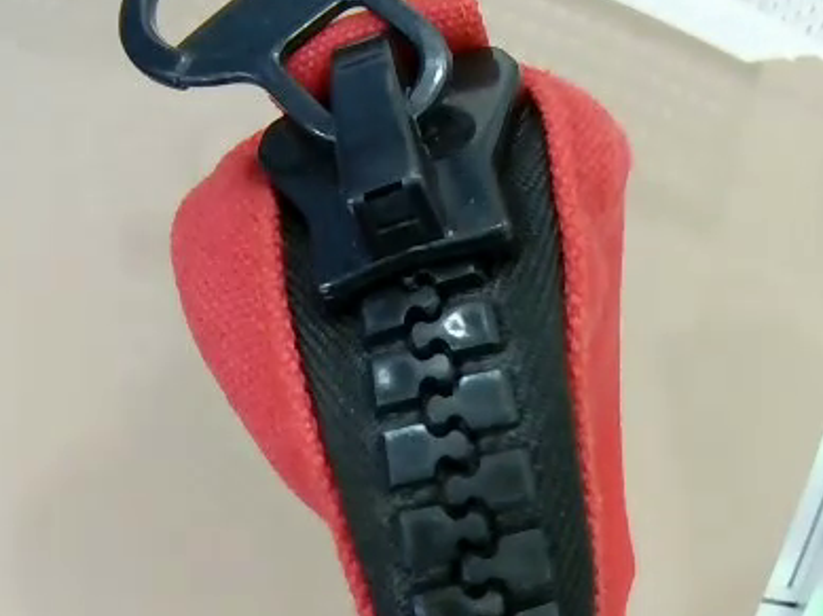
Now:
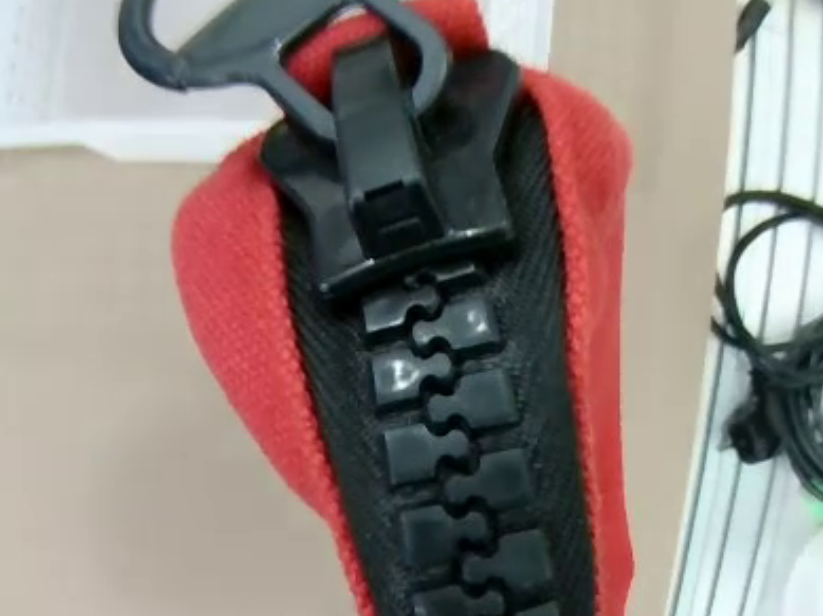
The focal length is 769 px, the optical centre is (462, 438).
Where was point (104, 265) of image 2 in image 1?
hidden
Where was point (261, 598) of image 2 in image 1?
hidden
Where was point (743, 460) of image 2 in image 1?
out of view
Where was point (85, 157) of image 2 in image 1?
out of view
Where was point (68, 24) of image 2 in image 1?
out of view
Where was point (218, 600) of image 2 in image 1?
hidden
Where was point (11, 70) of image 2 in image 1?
out of view
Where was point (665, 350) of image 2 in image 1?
out of view
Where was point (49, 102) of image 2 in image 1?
out of view
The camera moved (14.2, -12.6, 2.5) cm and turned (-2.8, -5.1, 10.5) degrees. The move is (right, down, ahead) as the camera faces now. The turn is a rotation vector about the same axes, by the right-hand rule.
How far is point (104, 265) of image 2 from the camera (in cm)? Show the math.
In image 1: hidden, so can't triangulate
Estimated depth ≈ 30.5 cm
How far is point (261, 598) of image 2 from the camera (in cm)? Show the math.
In image 1: hidden, so can't triangulate
Estimated depth ≈ 35.8 cm
